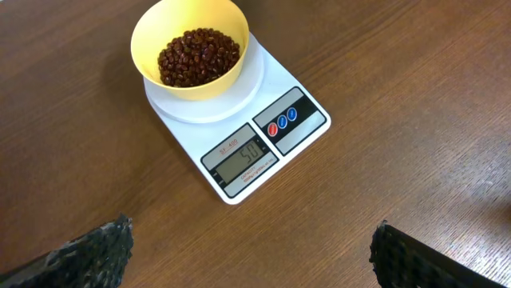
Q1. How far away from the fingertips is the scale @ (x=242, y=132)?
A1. The fingertips are 202 mm from the scale @ (x=242, y=132).

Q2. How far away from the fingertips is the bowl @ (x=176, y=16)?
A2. The fingertips are 278 mm from the bowl @ (x=176, y=16).

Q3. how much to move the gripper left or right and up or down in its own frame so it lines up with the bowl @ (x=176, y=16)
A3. In the tool frame, pointing the fingers straight at the bowl @ (x=176, y=16) calls for a shift of 89 mm left and 74 mm up.

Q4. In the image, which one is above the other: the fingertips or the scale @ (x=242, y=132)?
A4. In the image, the scale @ (x=242, y=132) is above the fingertips.

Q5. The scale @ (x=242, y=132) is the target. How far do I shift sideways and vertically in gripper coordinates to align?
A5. The in-plane displacement from the gripper axis to the scale @ (x=242, y=132) amounts to 15 mm left and 44 mm down.

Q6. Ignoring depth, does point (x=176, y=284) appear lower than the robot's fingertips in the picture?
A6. Yes.

